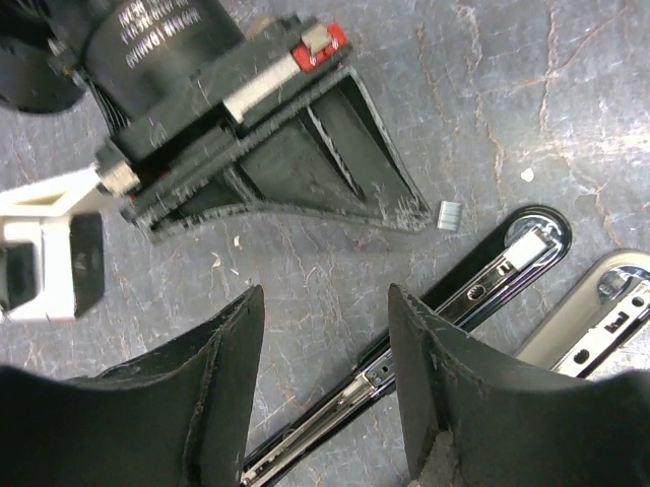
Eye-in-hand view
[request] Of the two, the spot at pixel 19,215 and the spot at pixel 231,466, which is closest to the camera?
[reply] The spot at pixel 231,466 is the nearer one.
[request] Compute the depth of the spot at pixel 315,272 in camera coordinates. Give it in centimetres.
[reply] Roughly 28.1 centimeters.
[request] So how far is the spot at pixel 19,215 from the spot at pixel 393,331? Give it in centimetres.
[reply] They're about 13.3 centimeters apart.
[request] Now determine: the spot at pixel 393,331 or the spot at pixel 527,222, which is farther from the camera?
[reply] The spot at pixel 527,222 sits farther back.
